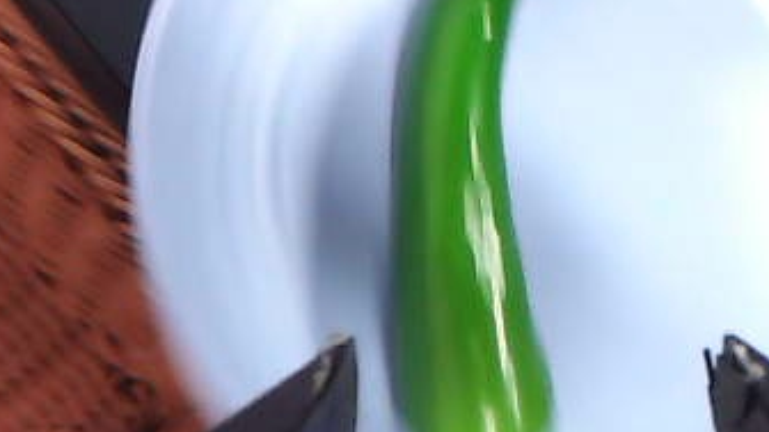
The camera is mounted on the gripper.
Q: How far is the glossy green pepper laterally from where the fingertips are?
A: left 0.014 m
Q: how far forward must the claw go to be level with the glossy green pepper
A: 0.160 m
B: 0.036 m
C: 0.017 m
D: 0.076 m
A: D
